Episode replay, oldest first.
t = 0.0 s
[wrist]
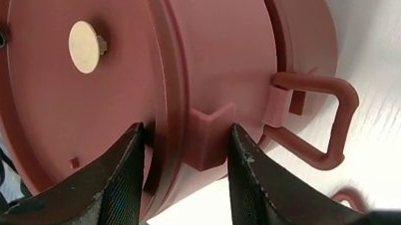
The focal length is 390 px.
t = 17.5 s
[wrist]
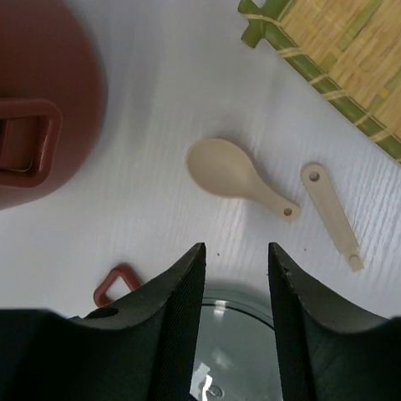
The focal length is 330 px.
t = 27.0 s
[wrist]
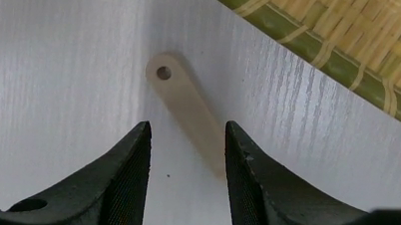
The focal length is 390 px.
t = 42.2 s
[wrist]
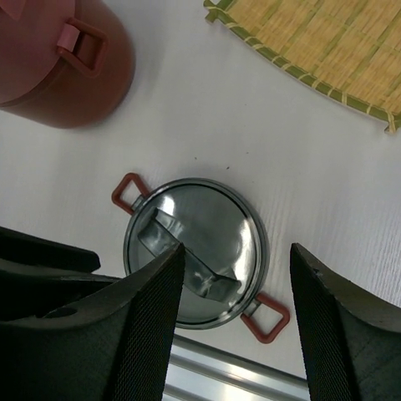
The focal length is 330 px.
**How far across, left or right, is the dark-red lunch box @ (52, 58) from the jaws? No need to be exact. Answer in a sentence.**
Lining my fingers up with the dark-red lunch box @ (52, 58) takes a sideways move of 6 inches to the left.

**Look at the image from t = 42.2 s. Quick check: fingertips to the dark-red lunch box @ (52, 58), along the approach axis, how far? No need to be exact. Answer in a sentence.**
Along where the gripper points, the separation between its tips and the dark-red lunch box @ (52, 58) is 7 inches.

